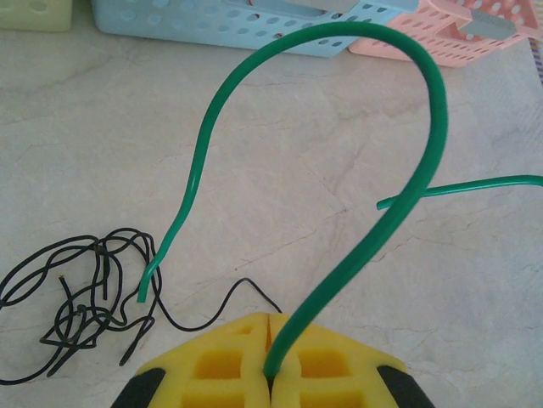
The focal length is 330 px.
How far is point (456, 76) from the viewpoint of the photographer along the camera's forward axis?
40.0cm

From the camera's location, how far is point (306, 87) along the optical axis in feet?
0.90

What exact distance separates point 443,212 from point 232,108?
238mm

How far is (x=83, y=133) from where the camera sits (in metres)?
0.18

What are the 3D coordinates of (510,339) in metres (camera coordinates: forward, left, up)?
(0.351, -0.259, -0.143)

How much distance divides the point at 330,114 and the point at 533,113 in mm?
409

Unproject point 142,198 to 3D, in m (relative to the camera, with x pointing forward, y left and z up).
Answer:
(0.194, 0.073, 0.004)

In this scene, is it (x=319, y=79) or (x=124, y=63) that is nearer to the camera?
(x=124, y=63)

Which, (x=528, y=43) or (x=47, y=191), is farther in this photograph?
(x=528, y=43)

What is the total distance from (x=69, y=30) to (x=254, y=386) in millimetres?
219

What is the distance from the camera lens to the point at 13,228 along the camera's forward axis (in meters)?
0.16

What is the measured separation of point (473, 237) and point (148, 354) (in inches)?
13.31

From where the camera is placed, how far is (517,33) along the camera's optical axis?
1.022 feet

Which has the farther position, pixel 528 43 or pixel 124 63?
pixel 528 43

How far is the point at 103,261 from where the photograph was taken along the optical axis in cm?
17.7

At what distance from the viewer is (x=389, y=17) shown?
24.1 cm

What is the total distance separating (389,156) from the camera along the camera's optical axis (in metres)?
0.31
